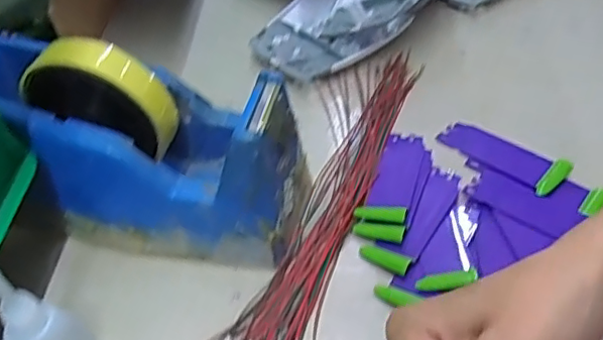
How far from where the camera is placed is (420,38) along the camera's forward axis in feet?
1.499

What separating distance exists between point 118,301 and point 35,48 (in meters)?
0.152

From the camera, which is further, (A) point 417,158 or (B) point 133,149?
(A) point 417,158

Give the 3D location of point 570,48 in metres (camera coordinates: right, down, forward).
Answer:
(0.205, -0.092, 0.457)

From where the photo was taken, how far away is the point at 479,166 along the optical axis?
37.8 centimetres

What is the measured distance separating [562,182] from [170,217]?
0.232 m

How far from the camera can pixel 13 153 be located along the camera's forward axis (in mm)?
298

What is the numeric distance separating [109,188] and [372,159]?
0.162 m

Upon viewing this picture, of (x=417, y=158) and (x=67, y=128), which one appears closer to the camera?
(x=67, y=128)

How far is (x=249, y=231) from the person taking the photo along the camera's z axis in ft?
1.040

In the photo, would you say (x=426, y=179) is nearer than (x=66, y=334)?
No

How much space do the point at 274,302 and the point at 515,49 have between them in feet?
0.927

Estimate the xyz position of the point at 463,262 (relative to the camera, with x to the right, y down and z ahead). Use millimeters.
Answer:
(87, 50, 323)

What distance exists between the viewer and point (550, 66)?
17.75 inches

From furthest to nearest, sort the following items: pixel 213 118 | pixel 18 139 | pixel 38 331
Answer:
1. pixel 213 118
2. pixel 18 139
3. pixel 38 331

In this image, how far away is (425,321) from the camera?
0.235 meters

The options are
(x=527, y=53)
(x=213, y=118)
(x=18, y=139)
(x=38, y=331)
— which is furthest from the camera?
(x=527, y=53)

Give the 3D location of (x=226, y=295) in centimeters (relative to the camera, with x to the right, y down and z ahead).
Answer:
(-4.2, 7.0, 32.9)

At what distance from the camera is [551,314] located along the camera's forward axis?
8.66 inches

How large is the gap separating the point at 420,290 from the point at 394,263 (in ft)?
0.069

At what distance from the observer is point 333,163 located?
0.378 metres

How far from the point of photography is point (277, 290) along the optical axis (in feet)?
1.067

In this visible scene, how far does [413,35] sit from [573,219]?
189 mm
